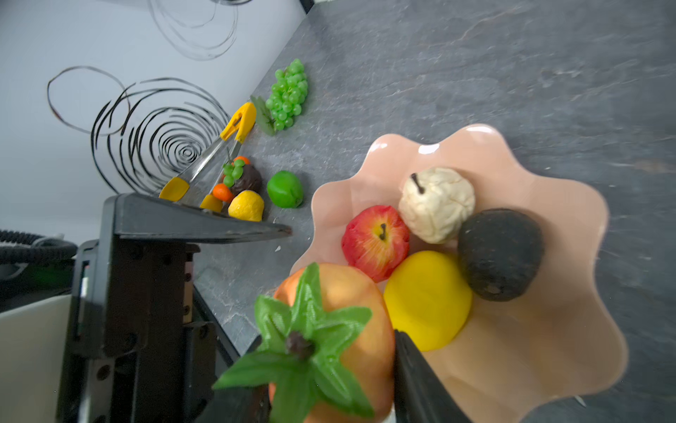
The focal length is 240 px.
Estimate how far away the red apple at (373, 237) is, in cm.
21.0
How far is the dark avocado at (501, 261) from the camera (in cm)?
17.3
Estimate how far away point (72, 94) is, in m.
0.455
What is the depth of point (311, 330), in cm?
7.4
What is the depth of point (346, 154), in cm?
38.0
